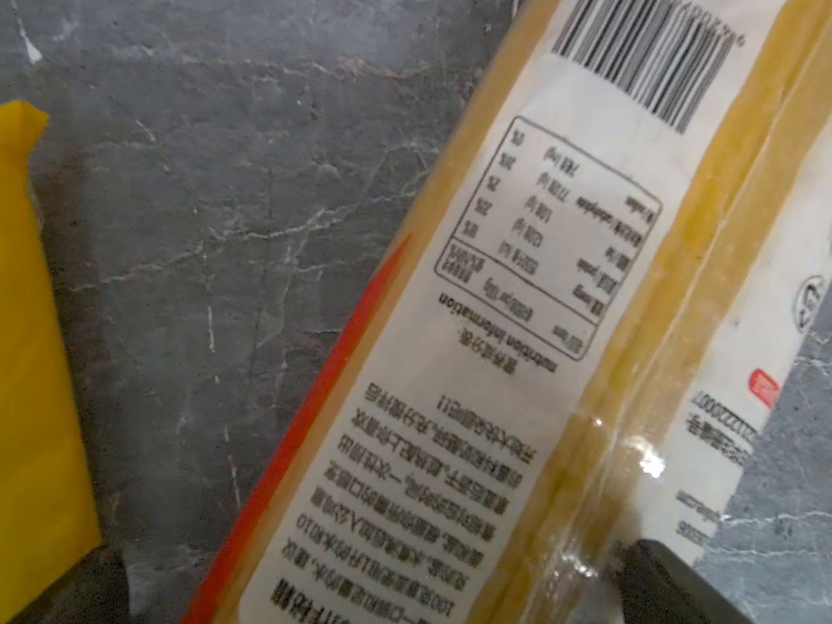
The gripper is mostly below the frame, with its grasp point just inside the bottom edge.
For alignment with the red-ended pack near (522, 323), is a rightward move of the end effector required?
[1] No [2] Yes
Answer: 2
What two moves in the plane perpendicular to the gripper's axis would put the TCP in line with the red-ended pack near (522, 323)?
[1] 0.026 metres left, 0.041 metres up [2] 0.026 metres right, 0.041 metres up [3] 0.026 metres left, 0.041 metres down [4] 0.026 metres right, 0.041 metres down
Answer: 2
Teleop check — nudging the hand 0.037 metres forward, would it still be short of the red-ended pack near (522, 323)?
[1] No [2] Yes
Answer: 1
